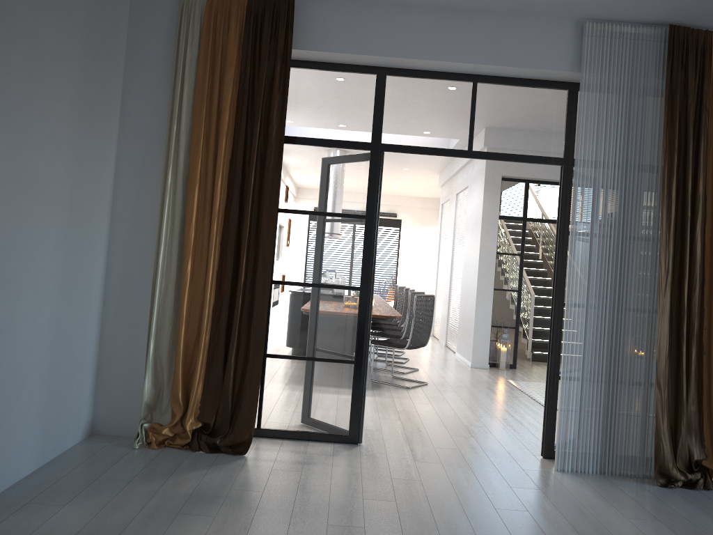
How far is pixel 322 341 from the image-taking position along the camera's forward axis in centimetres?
440

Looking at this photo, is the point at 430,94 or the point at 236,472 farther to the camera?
the point at 430,94

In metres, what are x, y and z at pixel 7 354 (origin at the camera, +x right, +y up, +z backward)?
(-1.71, -0.51, -3.02)

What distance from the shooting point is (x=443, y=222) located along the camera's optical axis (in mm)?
12333

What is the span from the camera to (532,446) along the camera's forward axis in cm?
467

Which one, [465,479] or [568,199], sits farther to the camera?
[568,199]

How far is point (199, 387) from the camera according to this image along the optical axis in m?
4.04

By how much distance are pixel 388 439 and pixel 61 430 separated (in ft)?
7.21

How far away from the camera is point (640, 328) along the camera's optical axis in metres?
4.17

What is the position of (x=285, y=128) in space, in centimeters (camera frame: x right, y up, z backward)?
(-51, 88, -443)

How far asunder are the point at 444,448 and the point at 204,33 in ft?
11.0

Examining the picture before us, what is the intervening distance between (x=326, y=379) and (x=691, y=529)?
7.70 ft

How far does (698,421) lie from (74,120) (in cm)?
432

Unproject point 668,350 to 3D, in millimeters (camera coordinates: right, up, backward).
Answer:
(2028, -645, -4009)

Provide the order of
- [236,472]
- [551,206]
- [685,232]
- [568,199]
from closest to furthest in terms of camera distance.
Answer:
[236,472]
[685,232]
[568,199]
[551,206]

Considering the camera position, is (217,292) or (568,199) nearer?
(217,292)

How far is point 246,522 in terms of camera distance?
2.92 m

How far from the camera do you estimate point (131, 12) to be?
4221 mm

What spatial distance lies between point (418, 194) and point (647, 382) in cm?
1245

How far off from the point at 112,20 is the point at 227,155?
3.63 feet

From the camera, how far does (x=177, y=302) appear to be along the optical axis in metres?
4.12

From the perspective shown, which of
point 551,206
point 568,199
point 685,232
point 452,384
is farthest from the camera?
point 551,206

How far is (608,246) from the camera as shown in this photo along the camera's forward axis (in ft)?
13.7
